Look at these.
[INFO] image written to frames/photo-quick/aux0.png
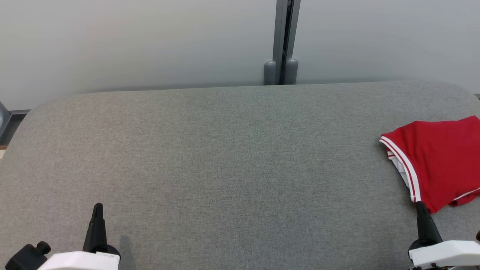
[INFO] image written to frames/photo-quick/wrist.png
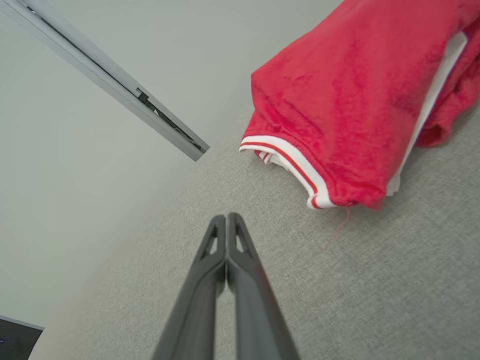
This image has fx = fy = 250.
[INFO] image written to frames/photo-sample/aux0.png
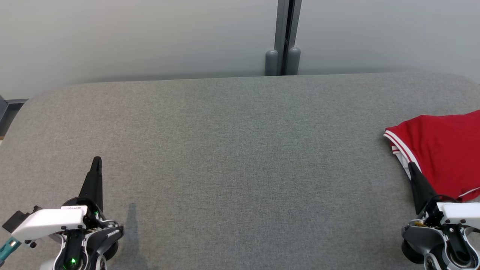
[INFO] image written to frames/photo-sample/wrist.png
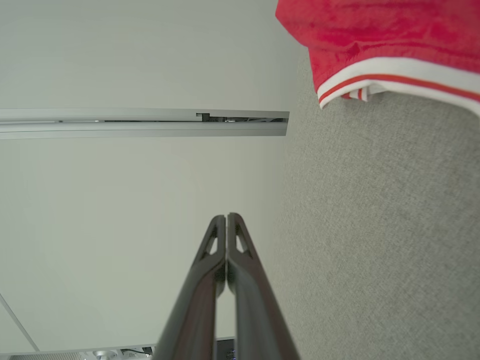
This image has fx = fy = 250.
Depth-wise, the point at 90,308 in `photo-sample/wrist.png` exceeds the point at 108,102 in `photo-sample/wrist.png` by 17.0 centimeters.
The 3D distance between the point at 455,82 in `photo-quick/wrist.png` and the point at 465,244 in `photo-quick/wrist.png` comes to 9.9 centimeters.
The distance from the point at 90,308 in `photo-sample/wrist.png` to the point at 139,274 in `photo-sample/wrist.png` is 18.0 centimeters.
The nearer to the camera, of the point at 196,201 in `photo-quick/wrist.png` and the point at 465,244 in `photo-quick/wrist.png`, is the point at 465,244 in `photo-quick/wrist.png`.
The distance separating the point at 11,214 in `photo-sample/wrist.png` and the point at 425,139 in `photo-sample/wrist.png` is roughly 64.3 centimeters.
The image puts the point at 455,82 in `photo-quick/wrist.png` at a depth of 15.5 centimeters.
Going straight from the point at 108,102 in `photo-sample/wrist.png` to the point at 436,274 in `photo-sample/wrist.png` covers 48.2 centimeters.
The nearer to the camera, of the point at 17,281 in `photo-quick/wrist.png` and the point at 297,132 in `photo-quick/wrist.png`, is the point at 297,132 in `photo-quick/wrist.png`.
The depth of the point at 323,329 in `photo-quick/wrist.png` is 14.8 centimeters.
